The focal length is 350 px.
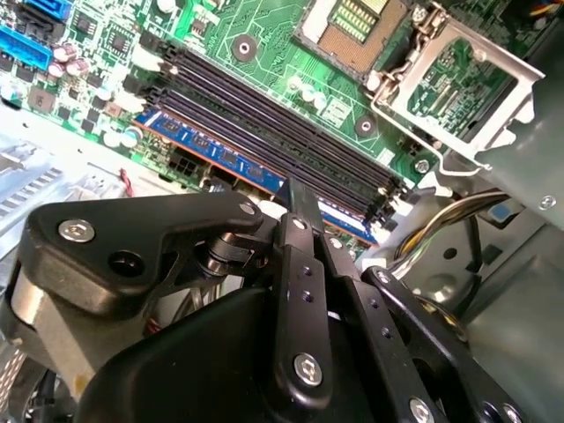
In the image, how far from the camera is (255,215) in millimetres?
113

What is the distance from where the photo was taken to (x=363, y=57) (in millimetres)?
172

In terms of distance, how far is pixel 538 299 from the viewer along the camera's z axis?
0.751 ft

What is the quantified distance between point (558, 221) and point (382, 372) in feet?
0.383

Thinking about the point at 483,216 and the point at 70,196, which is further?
the point at 483,216

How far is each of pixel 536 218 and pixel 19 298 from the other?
28.6 cm

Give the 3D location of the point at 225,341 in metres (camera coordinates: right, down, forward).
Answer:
(-0.011, 0.026, 0.069)

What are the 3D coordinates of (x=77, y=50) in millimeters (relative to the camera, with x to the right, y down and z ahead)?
(-95, -75, 161)

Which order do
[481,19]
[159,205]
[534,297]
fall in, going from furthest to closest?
[534,297] > [481,19] > [159,205]

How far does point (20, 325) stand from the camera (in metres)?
0.069

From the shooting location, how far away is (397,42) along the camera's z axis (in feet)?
0.560

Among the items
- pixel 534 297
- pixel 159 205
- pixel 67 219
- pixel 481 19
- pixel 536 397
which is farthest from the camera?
pixel 534 297

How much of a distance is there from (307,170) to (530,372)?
18.8 centimetres

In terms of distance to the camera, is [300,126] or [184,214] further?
[300,126]

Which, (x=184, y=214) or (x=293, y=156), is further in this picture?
(x=293, y=156)

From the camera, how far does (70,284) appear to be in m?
0.062

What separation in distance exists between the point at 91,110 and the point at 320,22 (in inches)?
4.77

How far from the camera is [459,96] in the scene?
0.613ft

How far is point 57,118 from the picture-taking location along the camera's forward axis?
17.6cm

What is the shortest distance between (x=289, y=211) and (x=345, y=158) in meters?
0.070

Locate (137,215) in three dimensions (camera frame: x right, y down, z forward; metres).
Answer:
(-0.034, 0.001, 0.082)

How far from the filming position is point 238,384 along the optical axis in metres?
0.062

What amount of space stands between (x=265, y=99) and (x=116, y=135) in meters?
0.081
